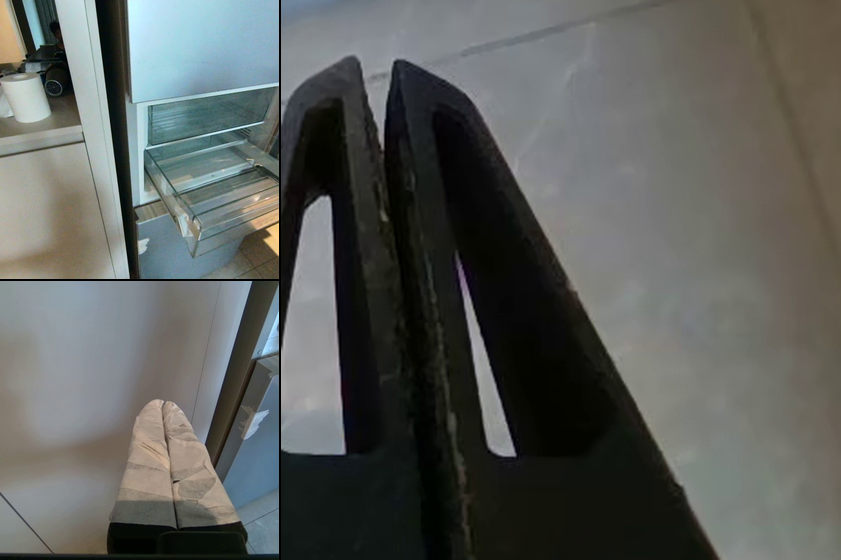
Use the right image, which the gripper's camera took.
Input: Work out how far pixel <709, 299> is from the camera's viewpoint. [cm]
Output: approximately 111.3 cm
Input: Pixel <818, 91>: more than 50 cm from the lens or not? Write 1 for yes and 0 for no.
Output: 1
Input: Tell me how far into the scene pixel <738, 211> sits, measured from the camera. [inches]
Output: approximately 44.1 in
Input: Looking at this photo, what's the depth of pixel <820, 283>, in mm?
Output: approximately 1133 mm
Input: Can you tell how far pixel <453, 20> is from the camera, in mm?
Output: approximately 1073 mm
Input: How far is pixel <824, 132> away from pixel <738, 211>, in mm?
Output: approximately 107 mm
